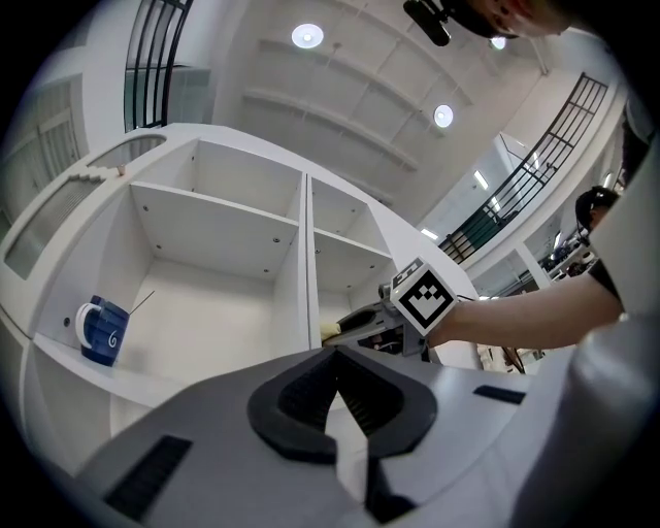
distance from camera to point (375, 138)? 125 inches
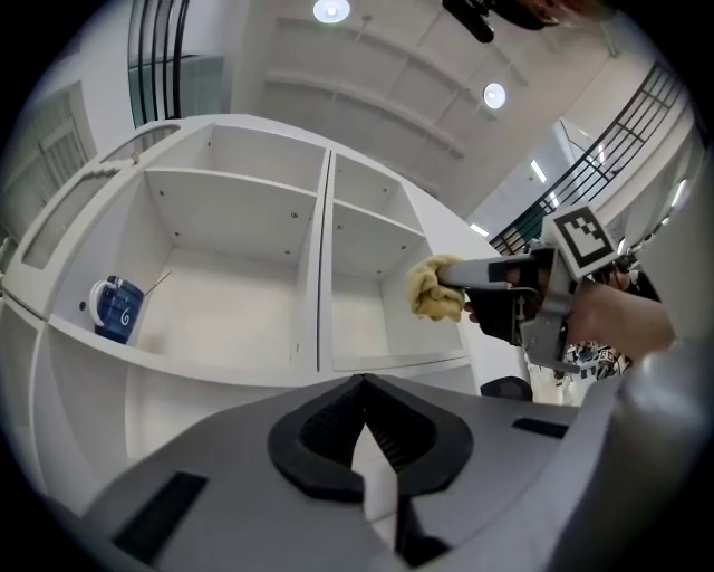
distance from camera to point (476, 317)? 8 inches
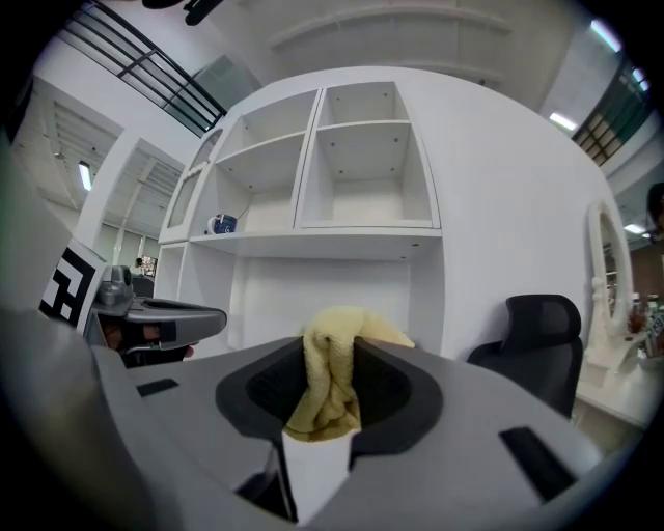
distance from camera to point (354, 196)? 22 inches
